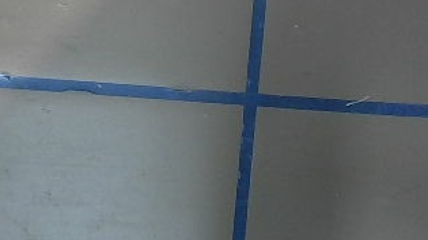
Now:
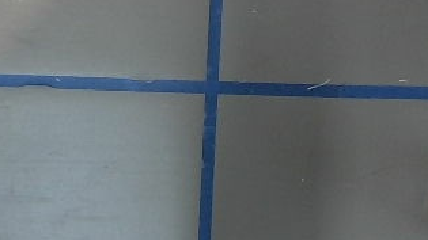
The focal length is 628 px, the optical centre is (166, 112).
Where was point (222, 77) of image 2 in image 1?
[261, 90]
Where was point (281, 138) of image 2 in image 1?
[318, 153]
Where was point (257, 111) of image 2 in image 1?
[295, 125]
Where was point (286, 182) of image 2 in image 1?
[320, 196]
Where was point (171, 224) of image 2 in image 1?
[205, 233]
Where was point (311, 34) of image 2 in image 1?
[352, 50]
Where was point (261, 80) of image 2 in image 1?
[300, 94]
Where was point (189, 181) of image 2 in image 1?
[225, 191]
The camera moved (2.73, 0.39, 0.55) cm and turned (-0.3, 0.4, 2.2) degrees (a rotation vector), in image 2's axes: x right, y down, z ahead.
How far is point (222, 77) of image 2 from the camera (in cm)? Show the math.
Same point in image 1: (261, 90)
Lens distortion: small
Without the rotation = (261, 90) rotated by (0.3, -0.4, -2.2) degrees = (256, 83)
Parallax in x = 256 - 222 = 34 px
Pixels from centre = 256 - 166 = 90 px
Depth = (focal length · move right - pixels from centre · move ahead) / parallax = (628 · 2.73 - 90 · 0.55) / 34 = (1714.44 - 49.5) / 34 = 1664.94 / 34 = 49.0 cm
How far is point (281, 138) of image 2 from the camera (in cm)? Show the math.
Same point in image 1: (318, 153)
Lens distortion: small
Without the rotation = (318, 153) rotated by (0.3, -0.4, -2.2) degrees = (315, 144)
Parallax in x = 315 - 281 = 34 px
Pixels from centre = 315 - 166 = 149 px
Depth = (focal length · move right - pixels from centre · move ahead) / parallax = (628 · 2.73 - 149 · 0.55) / 34 = (1714.44 - 81.95) / 34 = 1632.49 / 34 = 48.0 cm
